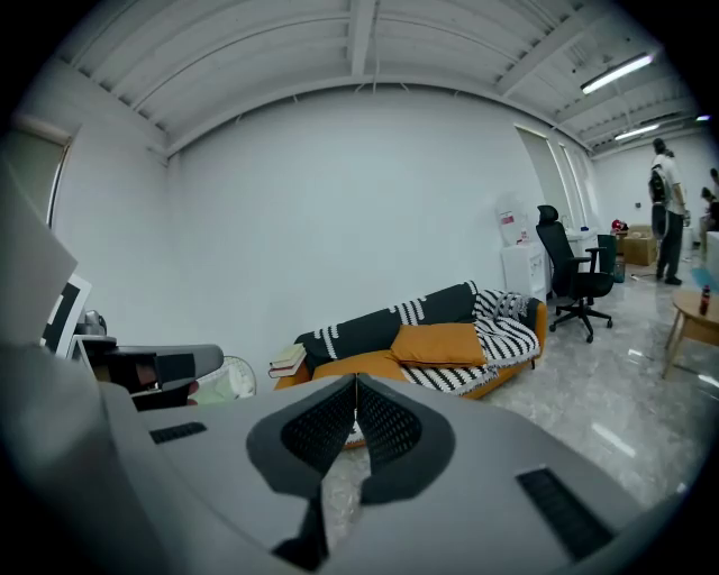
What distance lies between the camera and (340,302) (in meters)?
1.264

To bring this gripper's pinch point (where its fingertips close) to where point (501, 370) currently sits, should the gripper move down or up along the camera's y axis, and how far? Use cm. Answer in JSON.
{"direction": "down", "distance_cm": 37.1}

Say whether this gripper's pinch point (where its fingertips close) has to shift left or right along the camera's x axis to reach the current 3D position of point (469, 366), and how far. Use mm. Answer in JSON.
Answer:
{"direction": "right", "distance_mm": 573}

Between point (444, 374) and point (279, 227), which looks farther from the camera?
point (279, 227)

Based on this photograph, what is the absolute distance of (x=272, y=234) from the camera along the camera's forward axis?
1176mm

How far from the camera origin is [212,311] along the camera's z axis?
1.186m

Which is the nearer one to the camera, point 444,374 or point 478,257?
point 444,374

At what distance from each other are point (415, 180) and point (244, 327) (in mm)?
1844

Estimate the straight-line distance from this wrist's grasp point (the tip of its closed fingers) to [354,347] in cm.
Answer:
114.2

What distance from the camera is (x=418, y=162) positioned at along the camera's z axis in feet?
3.937

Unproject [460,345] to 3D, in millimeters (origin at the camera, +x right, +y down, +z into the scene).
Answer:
(555, 304, 824)

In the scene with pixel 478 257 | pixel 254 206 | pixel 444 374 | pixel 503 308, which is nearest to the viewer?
pixel 444 374

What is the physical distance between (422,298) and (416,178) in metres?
0.990

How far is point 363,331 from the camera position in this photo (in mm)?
1213

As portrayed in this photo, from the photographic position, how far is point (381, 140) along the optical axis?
1.159 meters

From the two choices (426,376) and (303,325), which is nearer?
(426,376)

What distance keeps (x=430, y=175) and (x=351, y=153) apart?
689 millimetres

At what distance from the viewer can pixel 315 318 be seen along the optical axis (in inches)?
49.54

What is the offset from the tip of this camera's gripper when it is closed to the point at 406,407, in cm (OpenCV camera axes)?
(2.8, -0.1, -4.1)

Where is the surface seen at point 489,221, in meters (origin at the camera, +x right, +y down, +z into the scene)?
(1.216, -0.633, 1.290)

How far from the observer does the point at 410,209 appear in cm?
123.6

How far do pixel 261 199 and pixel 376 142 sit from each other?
41.81 inches

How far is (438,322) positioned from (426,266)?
44.8 cm

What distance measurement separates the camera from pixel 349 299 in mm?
1266

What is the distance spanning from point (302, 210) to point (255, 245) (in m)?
0.452

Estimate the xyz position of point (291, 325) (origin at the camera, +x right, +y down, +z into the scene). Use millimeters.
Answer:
(-517, 273, 1248)

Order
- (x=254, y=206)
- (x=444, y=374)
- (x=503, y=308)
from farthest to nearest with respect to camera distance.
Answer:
(x=254, y=206) → (x=503, y=308) → (x=444, y=374)
